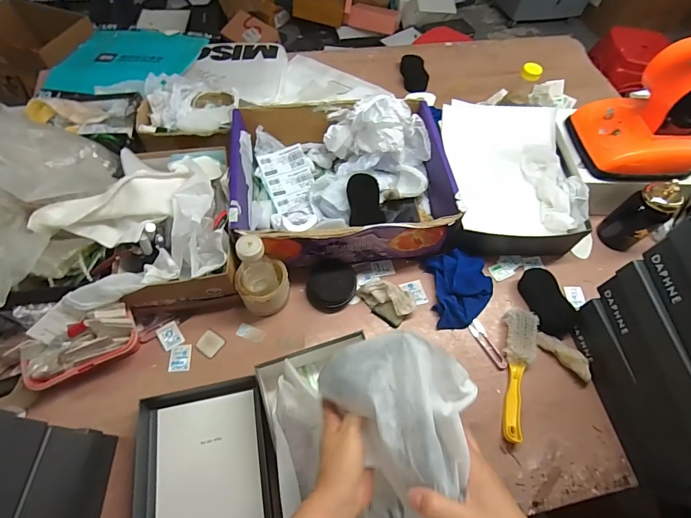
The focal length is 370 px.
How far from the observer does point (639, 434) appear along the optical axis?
0.57 metres

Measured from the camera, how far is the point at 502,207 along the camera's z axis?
31.21 inches

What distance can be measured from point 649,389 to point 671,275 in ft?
0.56

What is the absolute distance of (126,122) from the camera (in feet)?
2.70

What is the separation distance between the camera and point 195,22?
7.003 feet

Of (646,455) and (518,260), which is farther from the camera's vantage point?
(518,260)

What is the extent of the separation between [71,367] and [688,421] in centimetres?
88.0

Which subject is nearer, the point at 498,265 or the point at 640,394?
the point at 640,394

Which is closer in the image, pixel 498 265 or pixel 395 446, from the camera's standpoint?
pixel 395 446

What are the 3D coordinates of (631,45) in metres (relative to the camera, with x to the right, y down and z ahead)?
(1.143, -0.852, 1.485)

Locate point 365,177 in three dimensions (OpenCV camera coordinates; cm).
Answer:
(3.9, -15.8, 71.6)

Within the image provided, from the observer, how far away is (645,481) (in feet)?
1.90

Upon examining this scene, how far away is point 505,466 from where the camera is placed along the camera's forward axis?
585mm

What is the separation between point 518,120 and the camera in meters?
0.80

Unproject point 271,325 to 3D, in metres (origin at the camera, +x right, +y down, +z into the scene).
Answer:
(-0.138, 0.124, 0.690)

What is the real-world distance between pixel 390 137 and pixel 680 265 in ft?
1.57

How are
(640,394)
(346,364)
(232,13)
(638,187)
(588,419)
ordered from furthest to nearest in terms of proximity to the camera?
(232,13) > (638,187) > (588,419) > (640,394) > (346,364)

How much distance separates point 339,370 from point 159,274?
0.36m

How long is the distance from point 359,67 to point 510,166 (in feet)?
1.89

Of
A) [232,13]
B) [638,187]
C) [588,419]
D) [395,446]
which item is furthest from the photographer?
[232,13]

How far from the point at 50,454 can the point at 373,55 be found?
1162 mm

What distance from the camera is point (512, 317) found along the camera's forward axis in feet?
2.26

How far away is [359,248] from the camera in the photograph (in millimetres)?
689
